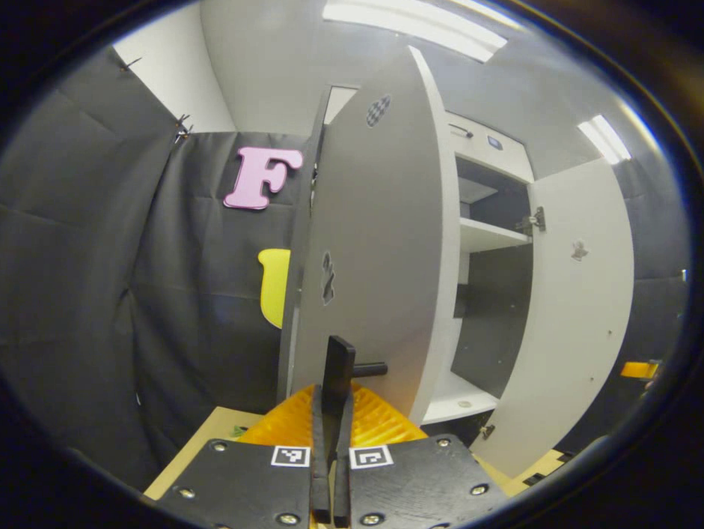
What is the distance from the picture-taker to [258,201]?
56.1cm

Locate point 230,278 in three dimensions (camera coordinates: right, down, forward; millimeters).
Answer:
(-307, 40, 547)

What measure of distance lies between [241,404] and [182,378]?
0.699 ft

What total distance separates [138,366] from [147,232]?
0.51 meters

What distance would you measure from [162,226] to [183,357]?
0.46 meters

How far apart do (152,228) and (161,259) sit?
11.9cm

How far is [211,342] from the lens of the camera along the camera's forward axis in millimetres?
531

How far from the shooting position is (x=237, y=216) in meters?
0.56

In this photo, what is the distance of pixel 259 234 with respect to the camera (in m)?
0.57

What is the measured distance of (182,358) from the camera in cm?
53.8

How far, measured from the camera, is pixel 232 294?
54.7cm

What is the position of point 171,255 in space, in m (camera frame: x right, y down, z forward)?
(-0.515, -0.033, 0.544)

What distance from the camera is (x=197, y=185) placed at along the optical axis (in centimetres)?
56.5

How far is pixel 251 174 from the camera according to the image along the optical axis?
1.828 ft
